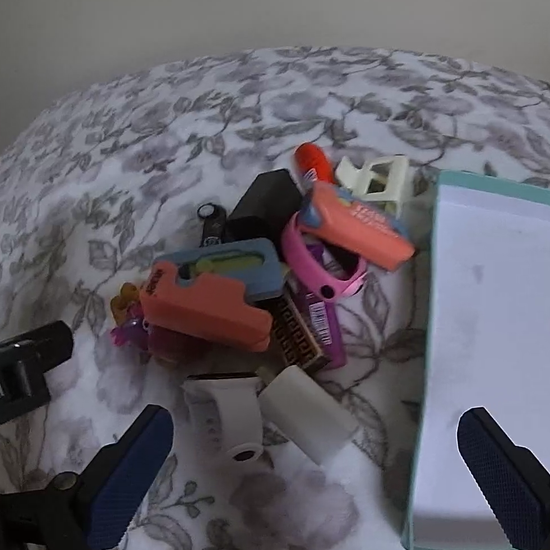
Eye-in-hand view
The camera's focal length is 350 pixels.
estimated depth of the pink watch: 19 cm
the white charger block at (295, 403) width across: 3 cm
point-to-point distance the pink watch at (304, 264)–the white charger block at (295, 403): 8 cm
